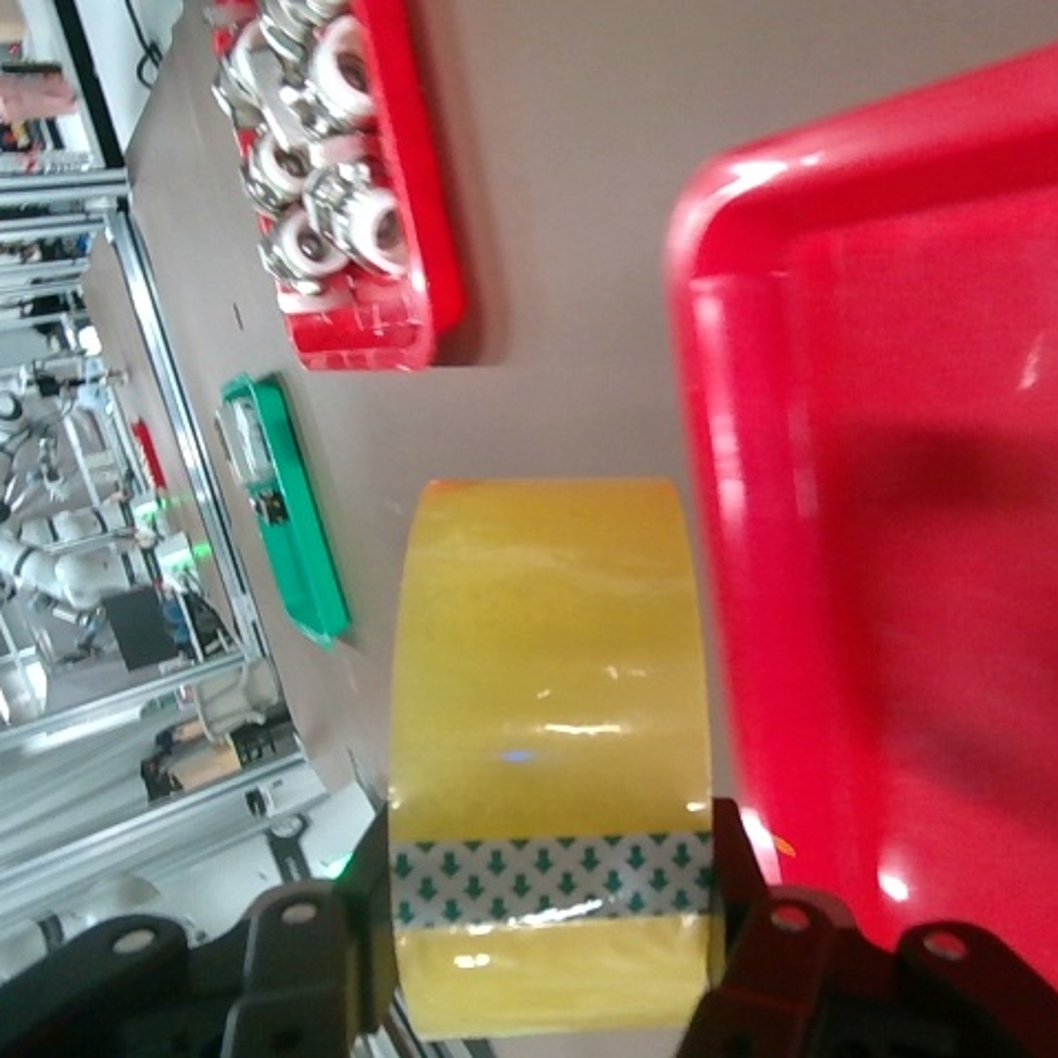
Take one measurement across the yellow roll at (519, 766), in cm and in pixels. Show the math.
Actual size ≈ 5.2 cm
Endpoints: (390, 768), (709, 765)
Size in pixels = √((709 − 390)² + (768 − 765)²) = 319 px
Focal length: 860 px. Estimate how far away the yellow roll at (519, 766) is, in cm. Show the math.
Distance from the camera = focal length × actual size ÷ size in pixels = 860 × 5.2 ÷ 319 = 14.0 cm
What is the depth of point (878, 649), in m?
0.276
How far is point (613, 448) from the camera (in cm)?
38.1
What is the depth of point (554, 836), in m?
0.136
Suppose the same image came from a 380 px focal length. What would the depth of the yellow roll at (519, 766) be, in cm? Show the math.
Distance from the camera = focal length × actual size ÷ size in pixels = 380 × 5.2 ÷ 319 = 6.2 cm
